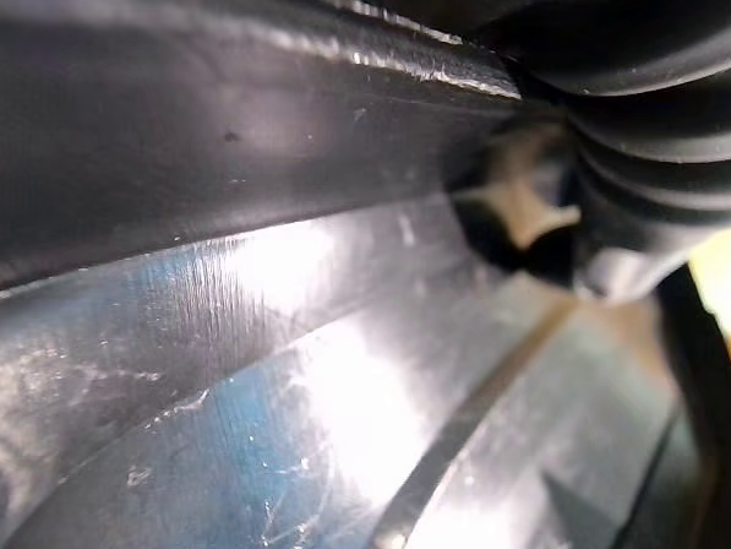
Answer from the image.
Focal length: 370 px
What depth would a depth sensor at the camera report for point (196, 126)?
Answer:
I'd say 4.8 centimetres.
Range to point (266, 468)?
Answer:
6.6 centimetres from the camera.
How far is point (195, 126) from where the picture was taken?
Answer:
That's 4.8 centimetres.
